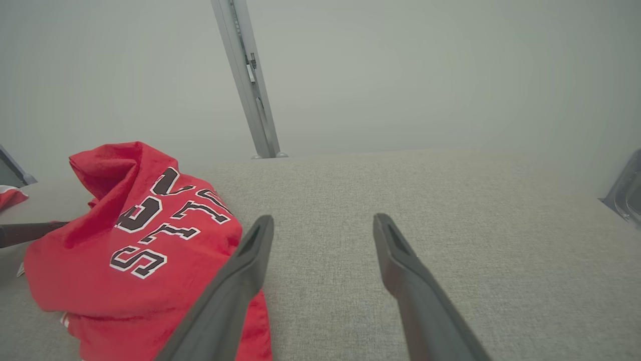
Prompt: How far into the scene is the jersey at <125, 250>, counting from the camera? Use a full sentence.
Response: The camera's distance to the jersey at <125, 250> comes out to 7.9 inches.

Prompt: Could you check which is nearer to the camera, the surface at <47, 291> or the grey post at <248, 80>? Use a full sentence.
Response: Of the surface at <47, 291> and the grey post at <248, 80>, nearest the camera position is the surface at <47, 291>.

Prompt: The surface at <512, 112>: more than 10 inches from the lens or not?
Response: yes

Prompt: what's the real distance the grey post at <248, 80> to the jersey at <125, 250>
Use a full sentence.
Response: Taking depth into account, the grey post at <248, 80> and the jersey at <125, 250> are 21.3 inches apart.

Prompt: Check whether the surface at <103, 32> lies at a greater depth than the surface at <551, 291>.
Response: yes

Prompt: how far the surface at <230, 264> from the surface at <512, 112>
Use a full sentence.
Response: Between the surface at <230, 264> and the surface at <512, 112>, the distance is 29.4 inches.

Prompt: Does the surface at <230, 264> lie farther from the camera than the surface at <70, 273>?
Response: no

